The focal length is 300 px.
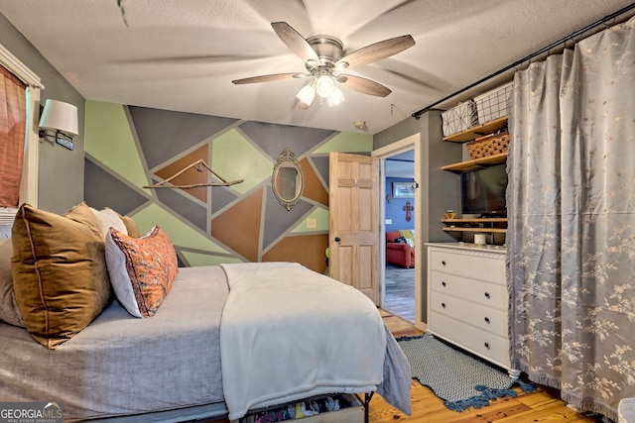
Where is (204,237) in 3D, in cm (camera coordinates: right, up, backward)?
(-128, -29, -342)

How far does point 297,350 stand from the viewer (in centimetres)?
135

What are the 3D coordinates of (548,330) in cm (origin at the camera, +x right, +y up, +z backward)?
(152, -78, -198)

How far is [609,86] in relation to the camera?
67.3 inches

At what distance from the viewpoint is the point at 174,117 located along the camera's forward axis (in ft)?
10.9

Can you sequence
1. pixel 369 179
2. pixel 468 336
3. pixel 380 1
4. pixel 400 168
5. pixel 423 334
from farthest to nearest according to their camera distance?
1. pixel 400 168
2. pixel 369 179
3. pixel 423 334
4. pixel 468 336
5. pixel 380 1

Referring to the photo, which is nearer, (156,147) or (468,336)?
(468,336)

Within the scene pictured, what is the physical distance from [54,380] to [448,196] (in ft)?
10.9

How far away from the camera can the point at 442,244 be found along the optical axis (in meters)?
2.89

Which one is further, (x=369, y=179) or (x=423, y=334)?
(x=369, y=179)

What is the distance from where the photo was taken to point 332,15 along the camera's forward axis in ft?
5.79

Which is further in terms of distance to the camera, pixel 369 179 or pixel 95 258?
pixel 369 179

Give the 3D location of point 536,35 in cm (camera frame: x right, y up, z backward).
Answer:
(142, 115, -195)

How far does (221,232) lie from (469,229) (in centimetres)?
263

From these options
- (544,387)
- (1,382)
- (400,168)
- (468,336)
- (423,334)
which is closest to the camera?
(1,382)

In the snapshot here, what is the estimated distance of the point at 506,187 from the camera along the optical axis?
95.9 inches

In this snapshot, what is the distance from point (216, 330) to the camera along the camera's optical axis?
1.28 meters

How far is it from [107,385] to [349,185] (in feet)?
10.3

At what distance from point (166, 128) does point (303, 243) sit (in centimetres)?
206

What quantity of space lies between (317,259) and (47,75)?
10.1ft

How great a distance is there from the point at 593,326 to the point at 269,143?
10.9ft

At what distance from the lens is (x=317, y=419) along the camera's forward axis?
1.40 m

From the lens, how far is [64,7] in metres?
1.72
